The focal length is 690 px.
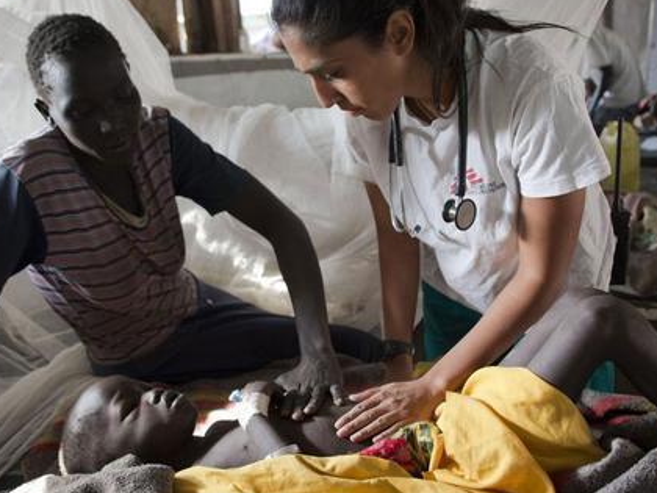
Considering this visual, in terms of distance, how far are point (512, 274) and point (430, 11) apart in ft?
1.77

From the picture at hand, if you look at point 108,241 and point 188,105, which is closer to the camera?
point 108,241

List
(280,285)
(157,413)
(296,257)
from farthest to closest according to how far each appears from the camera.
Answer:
(280,285) > (296,257) > (157,413)

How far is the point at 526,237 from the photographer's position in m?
1.22

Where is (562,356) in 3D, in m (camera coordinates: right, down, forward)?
(0.39, 0.18, 1.15)

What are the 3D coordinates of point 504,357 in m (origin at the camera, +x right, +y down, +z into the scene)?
(0.36, 0.23, 1.41)

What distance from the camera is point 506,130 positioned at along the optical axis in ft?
3.94

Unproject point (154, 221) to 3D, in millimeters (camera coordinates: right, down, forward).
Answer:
(-390, -56, 1546)

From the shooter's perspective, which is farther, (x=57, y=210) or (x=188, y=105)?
(x=188, y=105)

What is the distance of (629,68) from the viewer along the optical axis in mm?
5465

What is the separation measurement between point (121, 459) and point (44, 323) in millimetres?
986

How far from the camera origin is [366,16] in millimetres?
1041

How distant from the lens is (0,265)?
1.27m

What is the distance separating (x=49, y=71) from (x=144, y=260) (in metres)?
0.45

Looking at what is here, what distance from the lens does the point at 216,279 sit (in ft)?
7.93

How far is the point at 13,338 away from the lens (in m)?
1.90

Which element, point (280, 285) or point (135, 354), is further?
point (280, 285)

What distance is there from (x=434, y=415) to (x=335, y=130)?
1.50 metres

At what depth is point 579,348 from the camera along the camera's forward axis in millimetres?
1150

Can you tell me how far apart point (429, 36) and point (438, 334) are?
812mm

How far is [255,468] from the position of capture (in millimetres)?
1098

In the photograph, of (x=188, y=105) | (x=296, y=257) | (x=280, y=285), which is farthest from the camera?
(x=188, y=105)

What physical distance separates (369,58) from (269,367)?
36.0 inches
